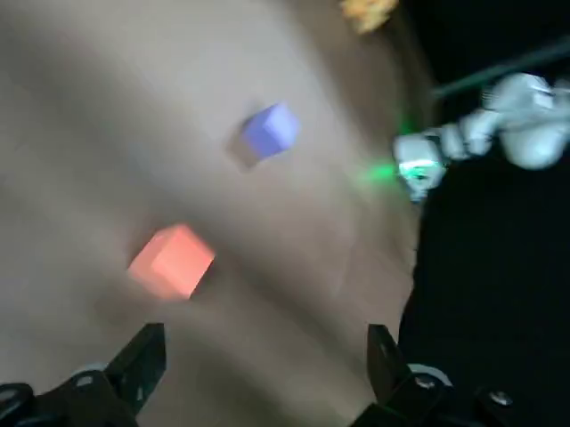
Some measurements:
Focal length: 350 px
The horizontal offset in the image from the tool tip to the orange block at x=171, y=266 is 13 cm to the left.
Right now, the purple block at x=270, y=132 is 36 cm from the gripper tips.
The forward distance from the fingertips along the gripper's axis to the orange block at x=171, y=266 is 23 cm.
